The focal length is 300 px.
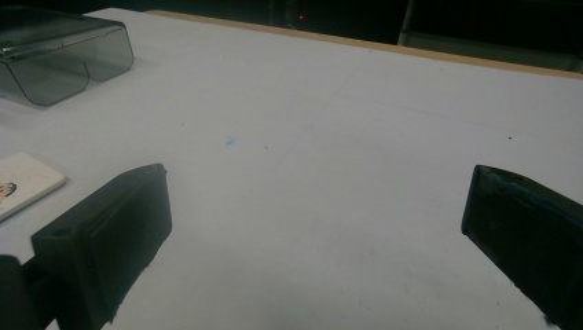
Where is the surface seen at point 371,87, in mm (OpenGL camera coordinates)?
(87, 84, -323)

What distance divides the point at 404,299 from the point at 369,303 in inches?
0.69

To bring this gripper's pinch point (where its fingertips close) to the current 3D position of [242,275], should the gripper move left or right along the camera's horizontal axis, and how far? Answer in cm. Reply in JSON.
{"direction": "left", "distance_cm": 3.3}

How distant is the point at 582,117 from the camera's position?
0.283 meters

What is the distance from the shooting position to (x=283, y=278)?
0.147 m

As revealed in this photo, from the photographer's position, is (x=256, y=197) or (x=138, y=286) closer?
(x=138, y=286)

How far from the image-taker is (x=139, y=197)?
0.226ft

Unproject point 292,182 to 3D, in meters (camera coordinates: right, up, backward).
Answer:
(0.001, -0.012, -0.201)

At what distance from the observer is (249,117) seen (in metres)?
0.267

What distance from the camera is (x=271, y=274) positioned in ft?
0.486

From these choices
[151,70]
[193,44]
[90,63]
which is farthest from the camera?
[193,44]

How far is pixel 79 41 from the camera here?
278mm

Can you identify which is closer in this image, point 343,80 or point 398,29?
point 343,80

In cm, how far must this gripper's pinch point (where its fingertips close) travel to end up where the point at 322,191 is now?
8.4

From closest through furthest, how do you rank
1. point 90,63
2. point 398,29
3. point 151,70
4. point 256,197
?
point 256,197 → point 90,63 → point 151,70 → point 398,29

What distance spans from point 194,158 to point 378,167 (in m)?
0.134

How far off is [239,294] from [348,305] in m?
0.051

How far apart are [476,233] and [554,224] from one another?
0.018 meters

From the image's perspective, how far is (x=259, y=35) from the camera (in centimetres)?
46.0

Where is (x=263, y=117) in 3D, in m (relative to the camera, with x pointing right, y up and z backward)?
(-0.025, 0.042, -0.266)

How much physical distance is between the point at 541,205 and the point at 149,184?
0.089 metres

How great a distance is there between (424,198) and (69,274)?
0.615ft

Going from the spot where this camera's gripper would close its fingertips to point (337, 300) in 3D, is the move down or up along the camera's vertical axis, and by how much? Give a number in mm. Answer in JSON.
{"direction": "down", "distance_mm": 57}

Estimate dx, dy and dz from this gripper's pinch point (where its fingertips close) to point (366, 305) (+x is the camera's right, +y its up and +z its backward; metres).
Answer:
(0.026, -0.058, -0.025)

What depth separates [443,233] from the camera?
0.171 metres

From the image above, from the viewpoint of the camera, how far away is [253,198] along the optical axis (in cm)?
18.8

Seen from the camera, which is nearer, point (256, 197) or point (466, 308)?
point (466, 308)
